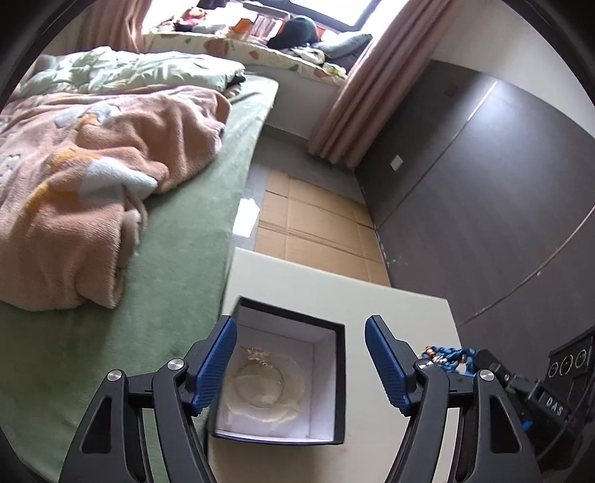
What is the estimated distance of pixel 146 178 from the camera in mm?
218

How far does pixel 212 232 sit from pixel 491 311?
2.711 ft

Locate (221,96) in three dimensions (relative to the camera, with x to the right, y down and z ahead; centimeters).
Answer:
(-19.1, -39.5, 43.3)

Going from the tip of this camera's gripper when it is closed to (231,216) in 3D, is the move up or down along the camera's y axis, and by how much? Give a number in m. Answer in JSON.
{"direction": "up", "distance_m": 0.097}

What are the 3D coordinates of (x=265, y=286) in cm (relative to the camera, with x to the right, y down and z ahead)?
(-4.0, 3.3, 27.0)

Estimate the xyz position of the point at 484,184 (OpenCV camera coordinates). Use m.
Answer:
(0.733, -0.293, 0.649)

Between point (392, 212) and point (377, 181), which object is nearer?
point (392, 212)

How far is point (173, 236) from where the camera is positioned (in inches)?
9.84

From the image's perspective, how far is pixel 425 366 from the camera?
0.233 ft

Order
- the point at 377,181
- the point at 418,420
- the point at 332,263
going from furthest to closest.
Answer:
1. the point at 377,181
2. the point at 332,263
3. the point at 418,420

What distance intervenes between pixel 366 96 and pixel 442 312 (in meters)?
1.39

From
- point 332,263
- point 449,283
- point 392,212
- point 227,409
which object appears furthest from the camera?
point 392,212

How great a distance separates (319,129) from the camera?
1.38 meters

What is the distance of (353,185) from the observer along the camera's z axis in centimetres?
158.1

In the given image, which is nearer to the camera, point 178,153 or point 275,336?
point 275,336

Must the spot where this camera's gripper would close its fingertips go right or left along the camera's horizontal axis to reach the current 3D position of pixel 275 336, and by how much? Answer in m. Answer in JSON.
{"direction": "left", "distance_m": 0.026}

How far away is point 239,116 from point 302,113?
1.06 metres

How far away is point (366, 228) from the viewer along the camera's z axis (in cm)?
129.4

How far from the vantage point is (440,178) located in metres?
0.89

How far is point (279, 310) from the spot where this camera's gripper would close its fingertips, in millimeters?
69

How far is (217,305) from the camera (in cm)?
23.2

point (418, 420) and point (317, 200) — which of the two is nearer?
point (418, 420)

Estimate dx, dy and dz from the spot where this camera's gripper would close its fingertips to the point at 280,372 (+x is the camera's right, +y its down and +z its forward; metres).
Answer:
(-0.018, 0.078, 0.076)

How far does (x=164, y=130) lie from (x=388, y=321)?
1.489ft

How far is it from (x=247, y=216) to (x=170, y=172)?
0.69 meters

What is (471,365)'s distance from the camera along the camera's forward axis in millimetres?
142

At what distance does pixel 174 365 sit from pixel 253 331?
0.526 ft
